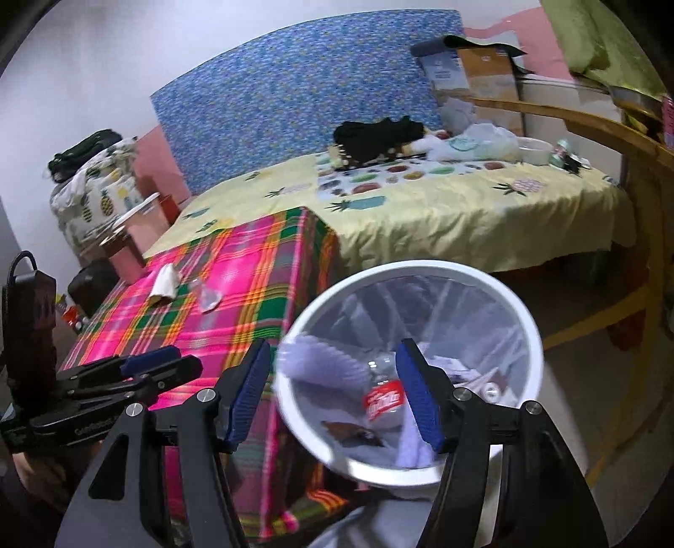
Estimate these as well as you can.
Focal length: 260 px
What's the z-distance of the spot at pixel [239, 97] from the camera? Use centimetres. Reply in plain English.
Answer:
Along the camera's viewing axis, the spot at pixel [239, 97] is 114.9 cm out.
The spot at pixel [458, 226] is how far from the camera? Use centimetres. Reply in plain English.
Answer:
In camera coordinates, the spot at pixel [458, 226] has a depth of 54.3 cm.
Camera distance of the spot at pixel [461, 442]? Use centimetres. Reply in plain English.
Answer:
The spot at pixel [461, 442] appears at a camera distance of 5.5 cm.
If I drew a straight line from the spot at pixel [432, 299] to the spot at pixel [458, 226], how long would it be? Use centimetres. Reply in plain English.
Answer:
The spot at pixel [432, 299] and the spot at pixel [458, 226] sit about 32.8 cm from each other.
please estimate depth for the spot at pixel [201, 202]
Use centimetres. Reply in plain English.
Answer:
In camera coordinates, the spot at pixel [201, 202] has a depth of 128.5 cm.
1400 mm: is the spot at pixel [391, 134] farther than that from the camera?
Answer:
No
